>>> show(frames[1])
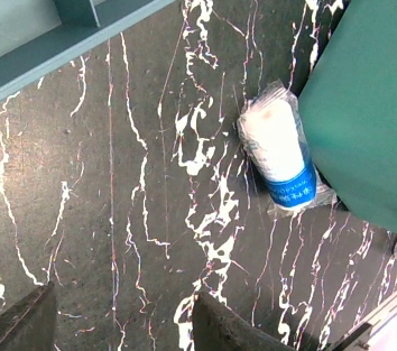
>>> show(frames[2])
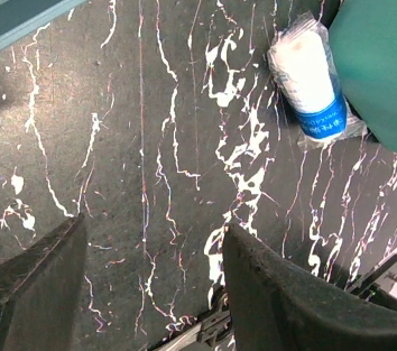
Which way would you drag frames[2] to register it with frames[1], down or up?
down
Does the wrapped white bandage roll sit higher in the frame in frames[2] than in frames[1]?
yes
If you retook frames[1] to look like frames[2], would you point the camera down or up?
down
